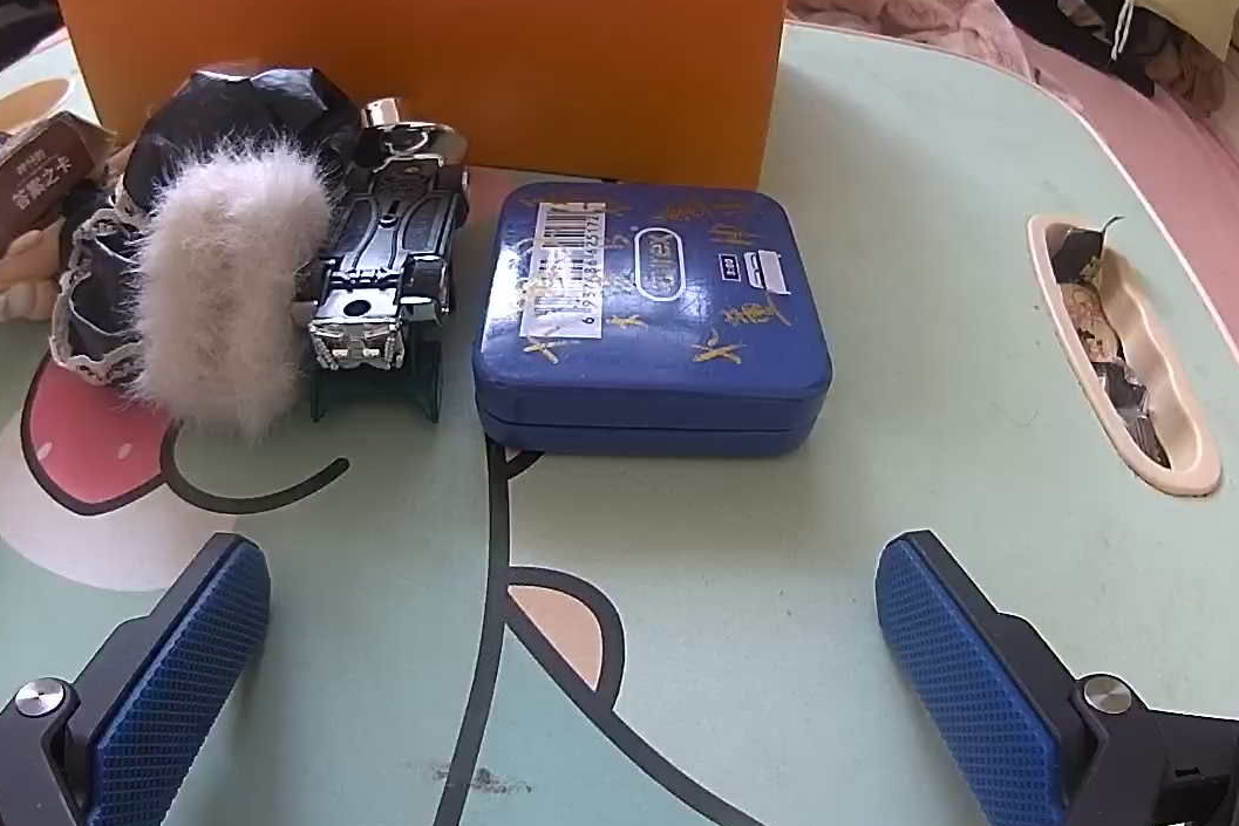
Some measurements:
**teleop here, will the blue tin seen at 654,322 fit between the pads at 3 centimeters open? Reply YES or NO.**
NO.

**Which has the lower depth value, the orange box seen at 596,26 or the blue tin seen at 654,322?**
The blue tin.

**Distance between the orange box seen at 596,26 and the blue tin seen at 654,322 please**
9.1 centimeters.

